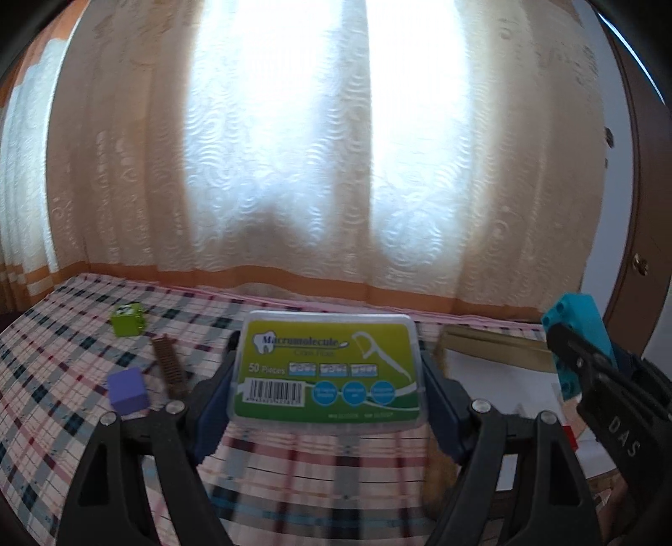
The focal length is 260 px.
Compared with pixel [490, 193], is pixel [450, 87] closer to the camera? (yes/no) yes
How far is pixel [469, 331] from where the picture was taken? 0.259 m
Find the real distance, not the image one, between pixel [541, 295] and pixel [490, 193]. 0.228 m
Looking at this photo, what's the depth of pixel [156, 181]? 0.300 m
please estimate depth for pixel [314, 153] 0.296 m
